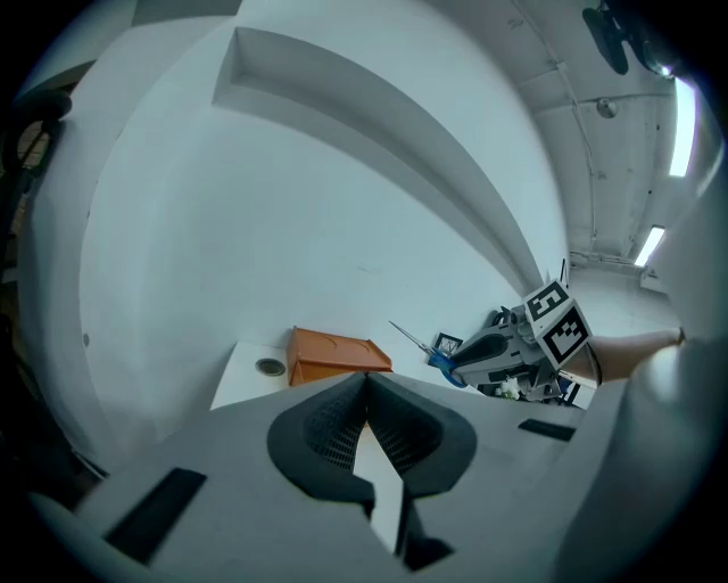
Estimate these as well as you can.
Relative to the camera, is the box near (336, 353) nearer than the point at (320, 419)?
nope
From where this photo was taken, how far away is the point at (395, 327)?
about 637 millimeters
Can you see whether the point at (327, 351) or the point at (493, 264) is farther from the camera?
the point at (493, 264)
how far is it the box near (336, 353) to the point at (327, 351)
about 24 millimeters
the depth at the point at (251, 338)?
about 423 millimeters
Judging from the image, how far is the point at (504, 372) from the point at (251, 338)?
about 561 millimeters
which is nearer, the point at (504, 372) or the point at (302, 191)
the point at (504, 372)
Checking: how far is the point at (320, 419) from the point at (395, 327)?
about 595 millimeters
